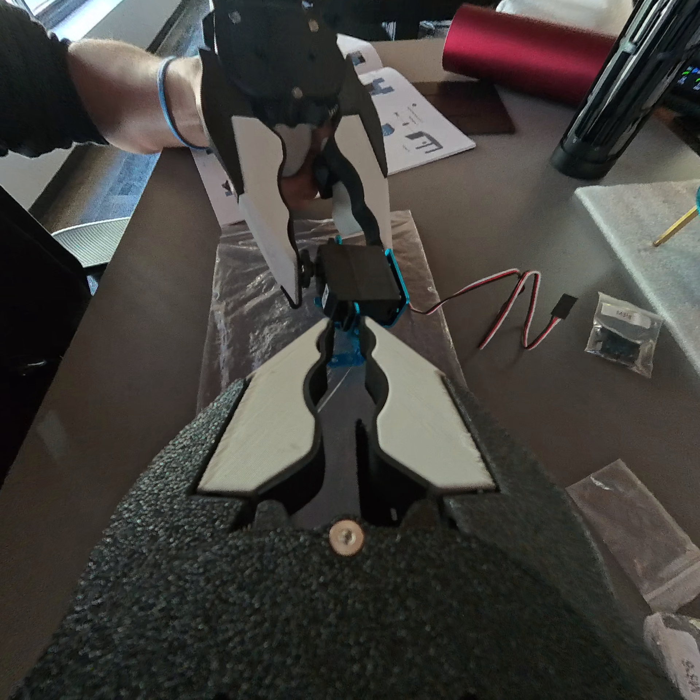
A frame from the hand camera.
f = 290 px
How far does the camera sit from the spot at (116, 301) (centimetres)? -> Around 23.2 cm.
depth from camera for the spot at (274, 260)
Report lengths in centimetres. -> It's about 16.4 cm away.
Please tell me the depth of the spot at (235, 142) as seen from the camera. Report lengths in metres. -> Somewhere near 0.153 m.
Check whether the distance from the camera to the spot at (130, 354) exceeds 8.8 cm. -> Yes
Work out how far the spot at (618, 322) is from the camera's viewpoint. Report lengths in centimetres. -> Approximately 20.9 cm.
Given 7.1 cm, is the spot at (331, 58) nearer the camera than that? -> No
